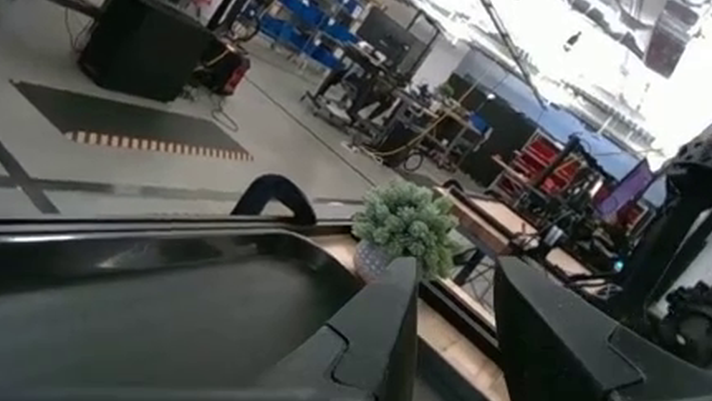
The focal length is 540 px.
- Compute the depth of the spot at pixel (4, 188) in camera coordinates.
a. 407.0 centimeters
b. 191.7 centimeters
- b. 191.7 centimeters
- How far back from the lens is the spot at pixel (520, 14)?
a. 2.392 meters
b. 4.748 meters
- b. 4.748 meters
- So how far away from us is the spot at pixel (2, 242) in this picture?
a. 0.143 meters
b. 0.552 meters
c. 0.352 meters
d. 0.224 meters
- c. 0.352 meters
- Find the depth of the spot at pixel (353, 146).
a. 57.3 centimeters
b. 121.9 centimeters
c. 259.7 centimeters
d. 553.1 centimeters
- d. 553.1 centimeters
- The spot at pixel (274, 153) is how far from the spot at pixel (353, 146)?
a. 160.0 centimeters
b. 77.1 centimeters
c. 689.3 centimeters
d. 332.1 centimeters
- a. 160.0 centimeters
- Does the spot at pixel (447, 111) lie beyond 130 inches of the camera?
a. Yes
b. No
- a. Yes
